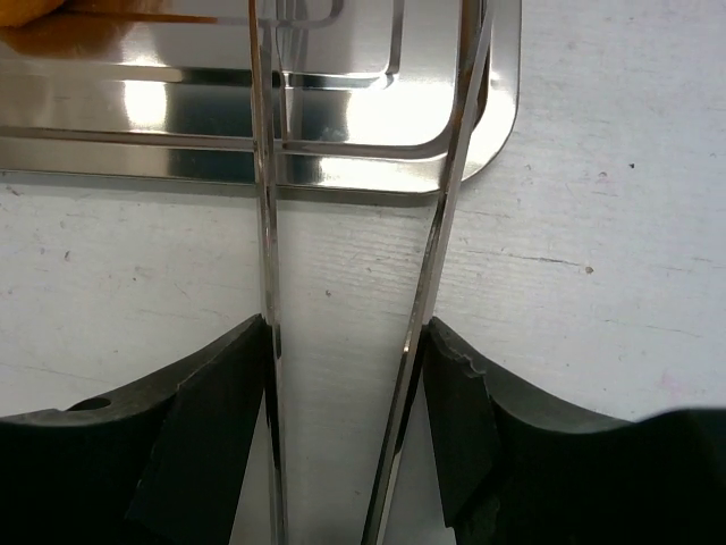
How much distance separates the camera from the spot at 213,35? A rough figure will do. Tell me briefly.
The spot at 213,35 sits about 165 mm away.
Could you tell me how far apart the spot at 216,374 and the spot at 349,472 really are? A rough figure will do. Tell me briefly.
Just about 71 mm.
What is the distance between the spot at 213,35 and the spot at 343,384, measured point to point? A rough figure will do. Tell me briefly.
Around 137 mm, point to point.
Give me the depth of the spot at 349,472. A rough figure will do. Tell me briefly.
147 mm from the camera.
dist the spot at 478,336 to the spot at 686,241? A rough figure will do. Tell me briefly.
The distance is about 80 mm.
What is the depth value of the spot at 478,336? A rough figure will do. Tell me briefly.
Approximately 151 mm.
